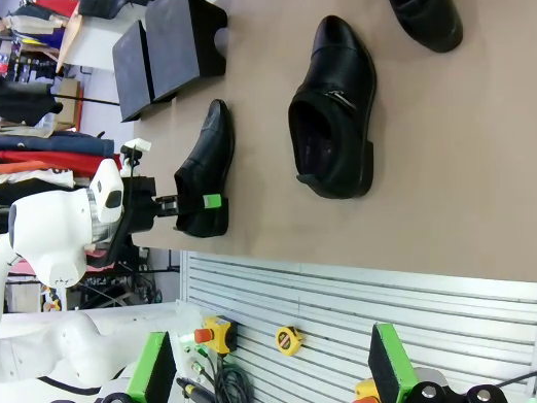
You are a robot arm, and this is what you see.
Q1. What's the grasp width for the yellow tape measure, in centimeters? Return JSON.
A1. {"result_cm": 6.4}

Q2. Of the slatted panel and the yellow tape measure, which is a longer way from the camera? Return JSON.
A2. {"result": "yellow tape measure"}

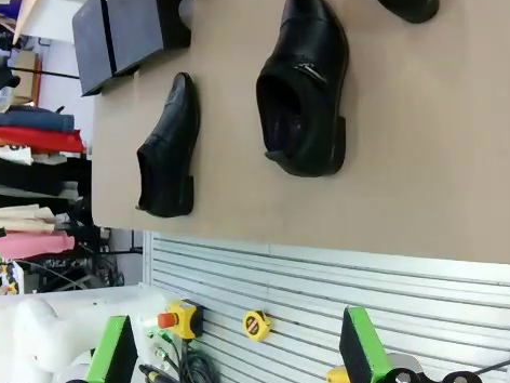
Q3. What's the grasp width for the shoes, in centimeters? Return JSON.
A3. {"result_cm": 9.6}

